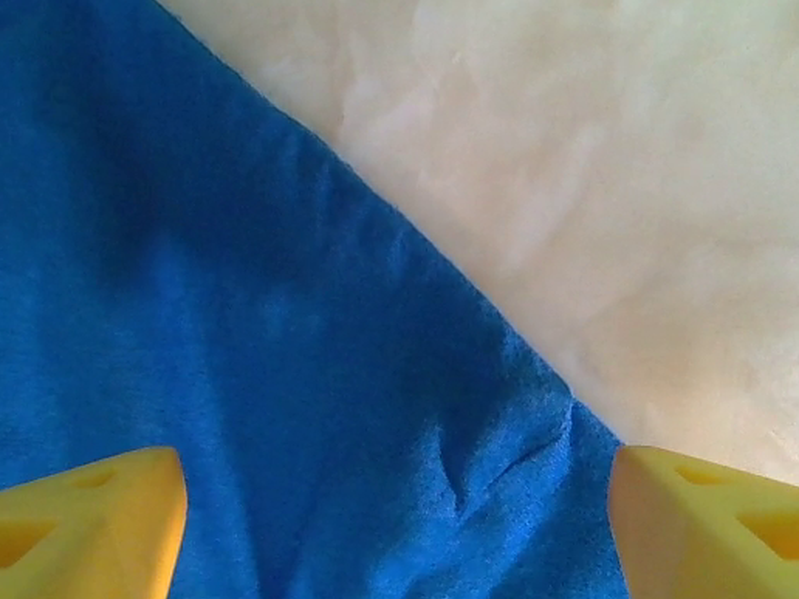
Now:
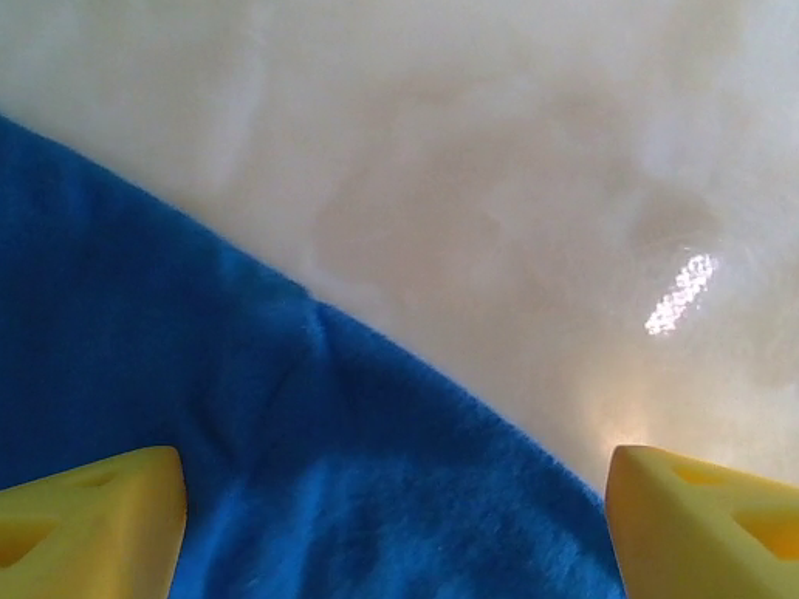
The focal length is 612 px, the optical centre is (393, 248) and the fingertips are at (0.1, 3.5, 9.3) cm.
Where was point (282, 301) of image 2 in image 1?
[548, 393]
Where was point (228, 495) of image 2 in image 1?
[444, 532]
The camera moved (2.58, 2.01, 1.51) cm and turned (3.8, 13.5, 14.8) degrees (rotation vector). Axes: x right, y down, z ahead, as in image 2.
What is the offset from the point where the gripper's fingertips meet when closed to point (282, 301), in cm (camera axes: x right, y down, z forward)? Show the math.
Same point in image 1: (548, 393)
Lens distortion: small
With the camera's turn undone = (548, 393) rotated by (-3.8, -13.5, -14.8) degrees = (439, 405)
Shift in x = 439 - 282 = 157 px
Pixels from centre = 439 - 393 = 46 px
Depth = (focal length * move right - pixels from centre * move ahead) / shift = (612 * 2.58 - 46 * 1.51) / 157 = (1578.96 - 69.46) / 157 = 1509.5 / 157 = 9.6 cm
Right of the camera = (x - centre x) * depth / focal length = (282 - 393) * 9.6 / 612 = -1.7 cm
Down from the camera = (y - centre y) * depth / focal length = (301 - 248) * 9.6 / 612 = 0.8 cm
From the fingertips = (right, down, depth) - fingertips = (-1.7, 0.8, 9.6) - (0.1, 3.5, 9.3) = (-1.8, -2.7, 0.3) cm
Between the fingers? no
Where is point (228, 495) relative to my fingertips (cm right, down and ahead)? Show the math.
Same point in image 1: (444, 532)
Lens distortion: small
With the camera's turn undone = (444, 532) rotated by (-3.8, -13.5, -14.8) degrees = (379, 576)
Shift in x = 379 - 228 = 151 px
Pixels from centre = 379 - 393 = -14 px
Depth = (focal length * move right - pixels from centre * move ahead) / shift = (612 * 2.58 - (-14) * 1.51) / 151 = (1578.96 - (-21.14)) / 151 = 1600.1 / 151 = 10.6 cm
Right of the camera = (x - centre x) * depth / focal length = (228 - 393) * 10.6 / 612 = -2.9 cm
Down from the camera = (y - centre y) * depth / focal length = (495 - 248) * 10.6 / 612 = 4.3 cm
From the fingertips = (right, down, depth) - fingertips = (-2.9, 4.3, 10.6) - (0.1, 3.5, 9.3) = (-3.0, 0.8, 1.3) cm
Between the fingers? maybe
